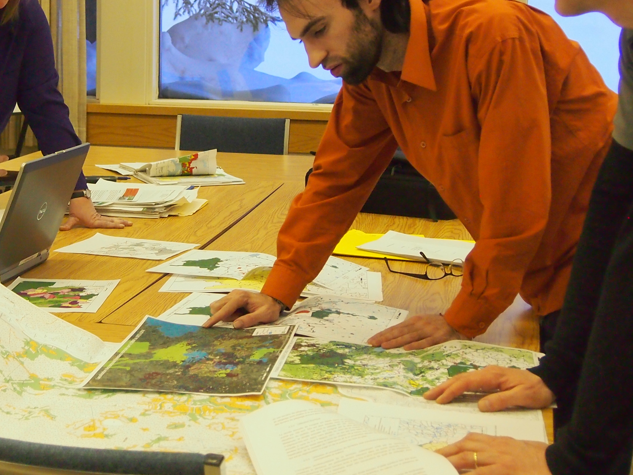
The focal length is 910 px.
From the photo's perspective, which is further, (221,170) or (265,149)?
(265,149)

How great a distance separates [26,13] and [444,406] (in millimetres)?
1851

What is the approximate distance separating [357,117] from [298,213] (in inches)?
8.4

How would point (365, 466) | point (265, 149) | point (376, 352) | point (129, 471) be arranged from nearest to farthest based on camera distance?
point (129, 471)
point (365, 466)
point (376, 352)
point (265, 149)

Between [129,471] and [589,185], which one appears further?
[589,185]

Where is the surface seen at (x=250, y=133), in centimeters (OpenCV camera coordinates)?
(-29, -46, 405)

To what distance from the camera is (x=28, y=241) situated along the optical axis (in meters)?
1.84

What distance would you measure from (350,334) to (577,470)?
0.59 m

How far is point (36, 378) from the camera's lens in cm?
122

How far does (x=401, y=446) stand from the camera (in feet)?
3.33

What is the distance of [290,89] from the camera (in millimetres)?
4949

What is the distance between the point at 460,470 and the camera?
3.29 ft

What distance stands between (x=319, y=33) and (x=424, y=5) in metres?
0.19

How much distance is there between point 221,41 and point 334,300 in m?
3.51

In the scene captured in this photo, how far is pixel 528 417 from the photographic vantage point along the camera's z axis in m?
1.18

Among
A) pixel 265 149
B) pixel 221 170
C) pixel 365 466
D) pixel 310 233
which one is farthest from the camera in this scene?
pixel 265 149

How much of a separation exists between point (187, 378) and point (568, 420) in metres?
0.50

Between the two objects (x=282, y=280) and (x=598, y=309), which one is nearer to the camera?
(x=598, y=309)

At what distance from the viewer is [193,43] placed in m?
4.97

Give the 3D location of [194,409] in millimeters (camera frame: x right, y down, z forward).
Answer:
(-155, 217, 1162)

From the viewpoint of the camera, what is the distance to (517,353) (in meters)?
1.42

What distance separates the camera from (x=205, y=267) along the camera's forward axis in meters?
1.94

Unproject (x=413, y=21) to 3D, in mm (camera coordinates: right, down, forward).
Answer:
(162, -364, 1537)
